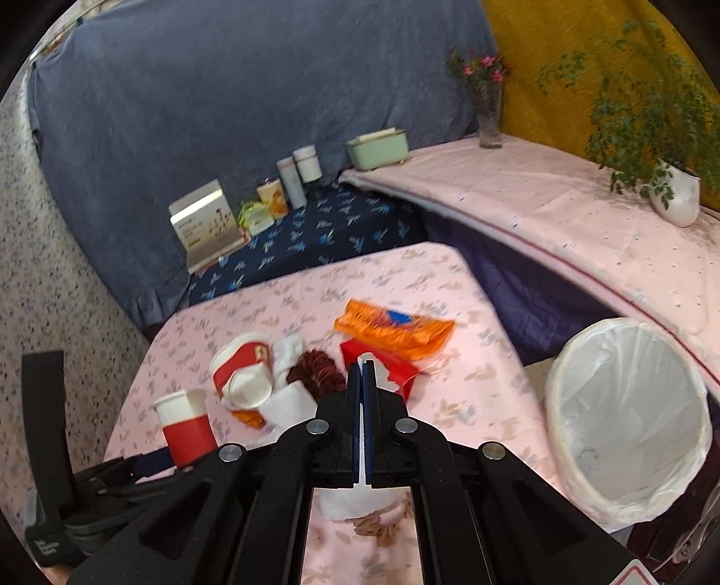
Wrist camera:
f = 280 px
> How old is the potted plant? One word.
Unknown
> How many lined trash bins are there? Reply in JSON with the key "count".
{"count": 1}
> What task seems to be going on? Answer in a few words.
Clearing trash off a table
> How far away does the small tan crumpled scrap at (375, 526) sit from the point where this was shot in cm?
18.6
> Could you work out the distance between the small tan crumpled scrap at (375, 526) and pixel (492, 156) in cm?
101.3
